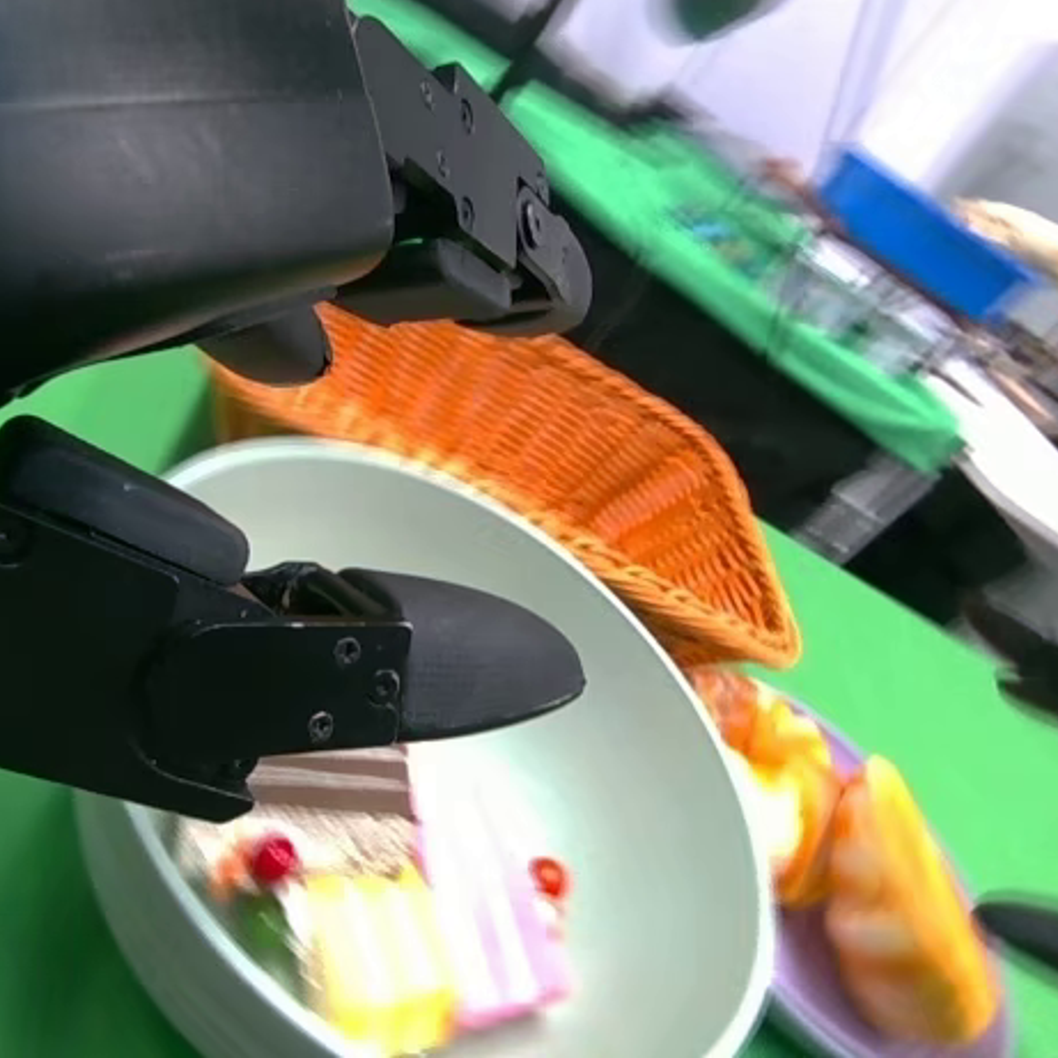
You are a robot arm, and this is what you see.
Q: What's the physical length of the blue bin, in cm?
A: approx. 24.2 cm
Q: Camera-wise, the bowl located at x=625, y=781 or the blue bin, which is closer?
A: the bowl
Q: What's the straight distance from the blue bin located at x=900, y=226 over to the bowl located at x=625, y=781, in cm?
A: approx. 94.8 cm
